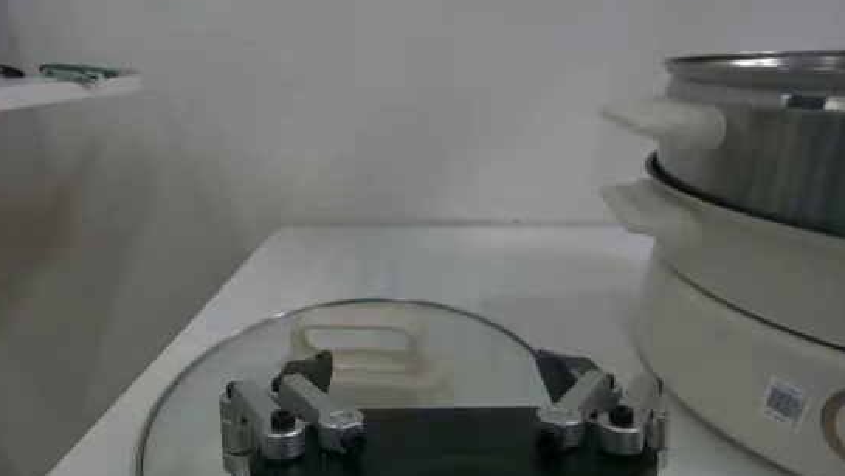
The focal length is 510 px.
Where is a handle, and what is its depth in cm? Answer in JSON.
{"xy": [686, 123], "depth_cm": 27.6}
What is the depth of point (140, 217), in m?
0.742
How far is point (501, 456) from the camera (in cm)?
14.2
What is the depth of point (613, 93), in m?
0.622
